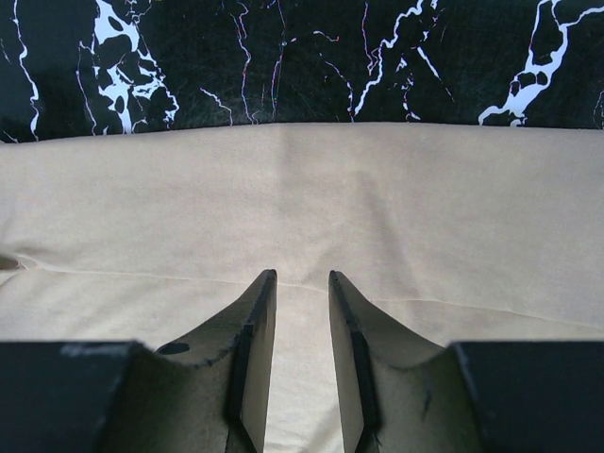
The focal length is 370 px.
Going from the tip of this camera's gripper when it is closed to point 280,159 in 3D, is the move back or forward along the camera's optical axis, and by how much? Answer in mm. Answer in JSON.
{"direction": "forward", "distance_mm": 60}

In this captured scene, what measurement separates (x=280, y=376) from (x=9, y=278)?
0.721ft

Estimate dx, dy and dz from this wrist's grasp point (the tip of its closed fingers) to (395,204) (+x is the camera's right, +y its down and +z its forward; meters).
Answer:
(0.052, -0.034, 0.056)

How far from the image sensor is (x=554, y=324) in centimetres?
20.9

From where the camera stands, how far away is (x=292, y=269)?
0.23 meters

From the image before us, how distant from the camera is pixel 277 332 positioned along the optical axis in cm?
24.9

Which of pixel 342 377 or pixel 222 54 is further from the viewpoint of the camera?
pixel 222 54

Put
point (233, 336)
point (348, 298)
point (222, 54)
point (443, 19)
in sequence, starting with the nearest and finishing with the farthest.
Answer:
point (233, 336) < point (348, 298) < point (443, 19) < point (222, 54)

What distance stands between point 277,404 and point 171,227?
0.490 ft

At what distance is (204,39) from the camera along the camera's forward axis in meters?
0.20

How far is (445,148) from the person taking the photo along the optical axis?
191mm

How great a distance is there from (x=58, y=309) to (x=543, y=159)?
0.34 m

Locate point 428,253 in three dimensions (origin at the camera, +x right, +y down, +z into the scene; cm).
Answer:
(7.0, 1.3, 21.1)

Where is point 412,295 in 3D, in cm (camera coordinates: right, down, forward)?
(6.4, 3.9, 22.1)

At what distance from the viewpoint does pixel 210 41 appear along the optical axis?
0.20 meters

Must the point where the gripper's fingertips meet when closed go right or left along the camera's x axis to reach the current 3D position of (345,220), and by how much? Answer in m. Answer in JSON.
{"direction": "right", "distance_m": 0.025}

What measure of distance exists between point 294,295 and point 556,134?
6.60 inches

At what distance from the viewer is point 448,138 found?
0.619 ft

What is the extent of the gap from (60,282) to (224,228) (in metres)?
0.14

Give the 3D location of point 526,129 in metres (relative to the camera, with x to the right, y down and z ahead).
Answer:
(0.109, -0.050, 0.181)

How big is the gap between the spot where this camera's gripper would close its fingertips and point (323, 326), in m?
0.10

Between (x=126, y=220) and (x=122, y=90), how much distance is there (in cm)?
8.1

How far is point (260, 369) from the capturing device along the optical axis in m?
0.10

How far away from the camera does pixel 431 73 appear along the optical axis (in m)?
0.18

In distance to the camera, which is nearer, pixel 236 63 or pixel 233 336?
pixel 233 336

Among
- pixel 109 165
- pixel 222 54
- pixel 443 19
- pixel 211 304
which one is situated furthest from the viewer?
pixel 211 304

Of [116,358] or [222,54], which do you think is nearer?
[116,358]
